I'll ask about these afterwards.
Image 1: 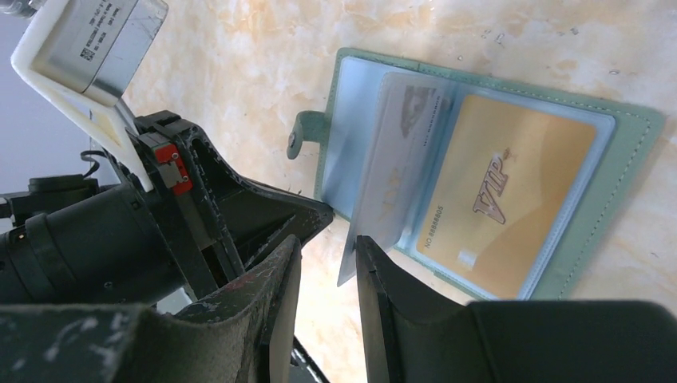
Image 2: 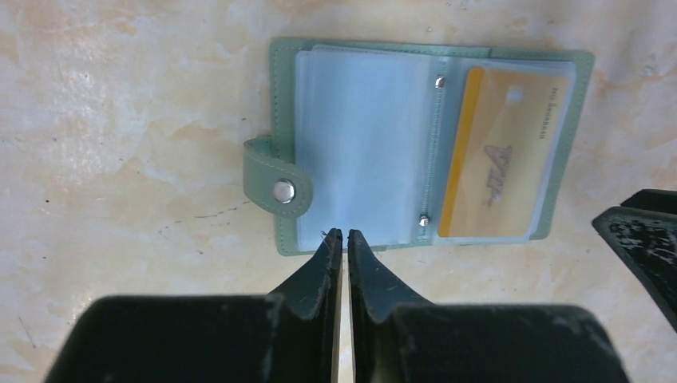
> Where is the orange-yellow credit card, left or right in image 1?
right
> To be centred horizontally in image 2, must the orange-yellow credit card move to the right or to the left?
left
